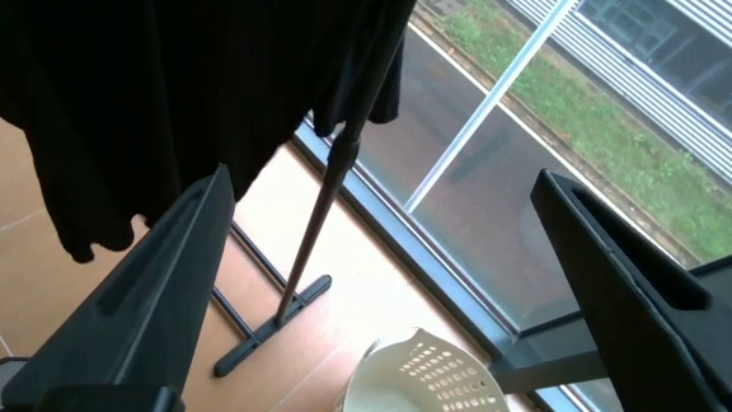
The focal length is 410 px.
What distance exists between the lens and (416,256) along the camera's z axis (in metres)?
1.333

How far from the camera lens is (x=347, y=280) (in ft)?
4.118

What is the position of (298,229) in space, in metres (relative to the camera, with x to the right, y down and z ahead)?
(-0.212, 0.074, 1.280)

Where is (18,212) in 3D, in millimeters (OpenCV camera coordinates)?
(-918, 18, 1040)

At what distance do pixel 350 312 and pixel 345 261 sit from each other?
0.513 feet

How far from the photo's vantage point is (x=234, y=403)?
1.023 metres

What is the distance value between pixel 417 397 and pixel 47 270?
1021mm

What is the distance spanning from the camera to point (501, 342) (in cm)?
126.6

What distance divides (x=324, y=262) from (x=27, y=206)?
82.3 cm

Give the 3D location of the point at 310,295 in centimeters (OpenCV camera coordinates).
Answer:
(-15.9, 26.0, 118.6)

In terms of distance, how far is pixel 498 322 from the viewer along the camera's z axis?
4.277 feet

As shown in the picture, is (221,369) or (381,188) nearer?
(221,369)

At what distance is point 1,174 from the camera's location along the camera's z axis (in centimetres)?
106.8

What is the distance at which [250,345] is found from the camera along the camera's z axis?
1081 mm

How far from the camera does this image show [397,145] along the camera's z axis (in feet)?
4.484

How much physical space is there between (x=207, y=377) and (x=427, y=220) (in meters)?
0.830

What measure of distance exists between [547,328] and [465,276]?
290 mm

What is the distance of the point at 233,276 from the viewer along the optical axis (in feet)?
3.767

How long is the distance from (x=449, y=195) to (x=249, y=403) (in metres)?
0.823
